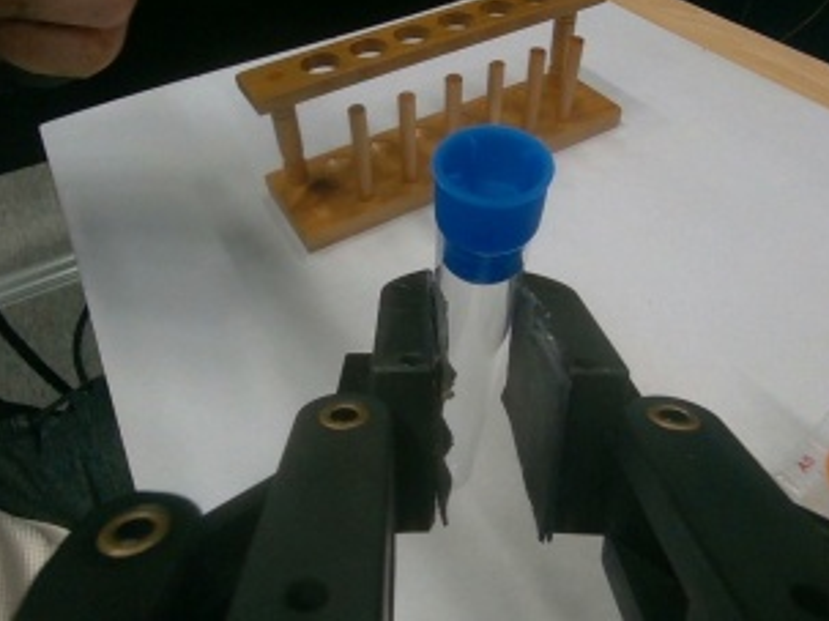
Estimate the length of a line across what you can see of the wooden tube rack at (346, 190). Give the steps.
Physical size ~ 19.9 cm
Edges: (282, 159), (578, 61)
Size in the image = sqrt((578 - 282)**2 + (159 - 61)**2) = 312 px
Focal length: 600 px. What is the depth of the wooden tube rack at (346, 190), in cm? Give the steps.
Distance = focal length * physical size / size in the image = 600 * 19.9 / 312 = 38.3 cm
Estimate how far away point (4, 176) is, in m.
1.526
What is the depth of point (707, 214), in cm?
35.6
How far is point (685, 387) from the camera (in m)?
0.277
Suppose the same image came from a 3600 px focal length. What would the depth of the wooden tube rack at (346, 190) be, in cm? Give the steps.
Distance = focal length * physical size / size in the image = 3600 * 19.9 / 312 = 229.6 cm
